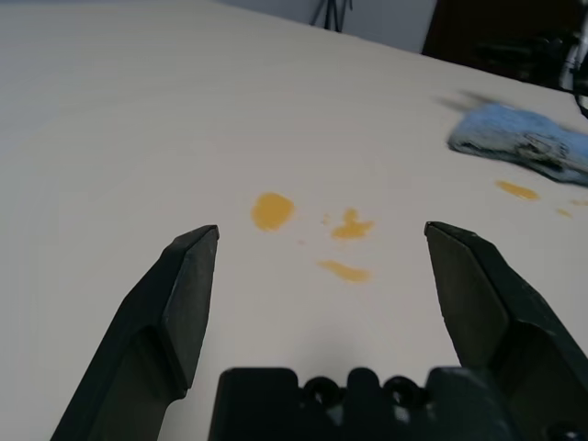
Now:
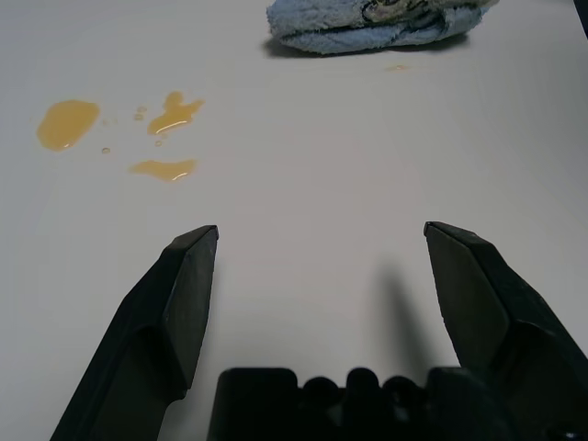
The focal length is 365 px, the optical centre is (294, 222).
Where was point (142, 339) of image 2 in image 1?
on the gripper
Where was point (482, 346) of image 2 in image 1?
on the gripper
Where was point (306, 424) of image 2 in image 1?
on the gripper
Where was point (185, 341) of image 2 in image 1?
on the gripper
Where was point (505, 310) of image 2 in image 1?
on the gripper
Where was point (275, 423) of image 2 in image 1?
on the gripper
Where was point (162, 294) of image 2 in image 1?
on the gripper
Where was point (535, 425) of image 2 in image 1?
on the gripper
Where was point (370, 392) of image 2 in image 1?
on the gripper
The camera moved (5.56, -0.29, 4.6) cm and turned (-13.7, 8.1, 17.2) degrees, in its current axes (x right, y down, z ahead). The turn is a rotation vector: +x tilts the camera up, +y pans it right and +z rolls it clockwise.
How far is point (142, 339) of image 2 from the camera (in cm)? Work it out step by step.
Same point in image 1: it moves with the camera, so can't triangulate
Depth ≈ 7.2 cm
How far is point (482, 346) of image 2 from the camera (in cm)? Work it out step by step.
Same point in image 1: it moves with the camera, so can't triangulate
Depth ≈ 8.8 cm
